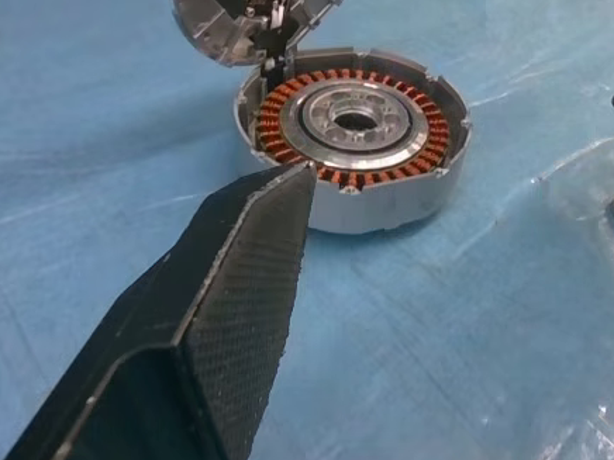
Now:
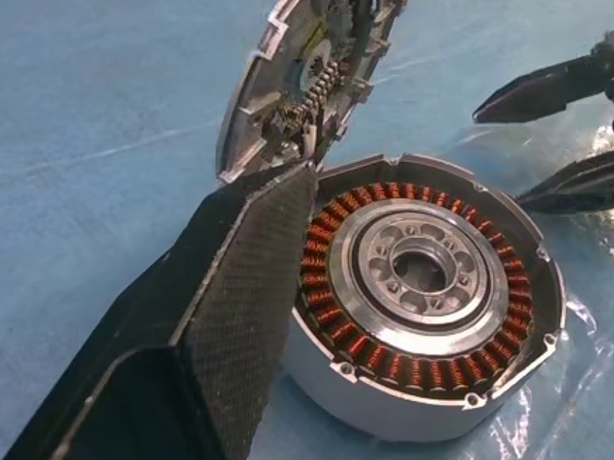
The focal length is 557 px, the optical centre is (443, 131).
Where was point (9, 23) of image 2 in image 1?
[182, 70]
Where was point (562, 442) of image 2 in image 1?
out of view
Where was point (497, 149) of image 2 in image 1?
out of view
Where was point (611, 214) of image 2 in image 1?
out of view
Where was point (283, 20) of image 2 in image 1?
moved
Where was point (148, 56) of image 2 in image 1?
hidden
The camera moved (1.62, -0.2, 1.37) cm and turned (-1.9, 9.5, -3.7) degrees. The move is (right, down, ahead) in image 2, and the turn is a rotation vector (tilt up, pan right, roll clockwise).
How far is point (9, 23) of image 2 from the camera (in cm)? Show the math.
In image 1: (182, 70)
Lens distortion: too large to triangulate
Estimated depth ≈ 23.5 cm
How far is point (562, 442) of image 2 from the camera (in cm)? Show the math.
In image 1: out of view, so can't triangulate
Estimated depth ≈ 17.8 cm
